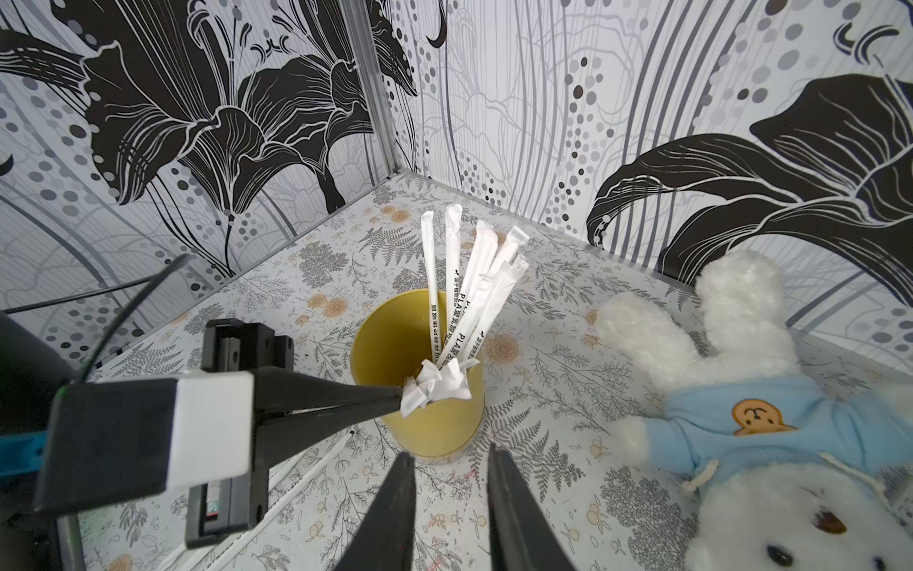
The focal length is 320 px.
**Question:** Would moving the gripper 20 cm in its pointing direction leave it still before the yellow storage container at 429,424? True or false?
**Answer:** False

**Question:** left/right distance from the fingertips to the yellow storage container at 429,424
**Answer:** Left: 2.0 cm

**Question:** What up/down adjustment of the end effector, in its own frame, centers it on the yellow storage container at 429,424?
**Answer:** Down: 12.8 cm

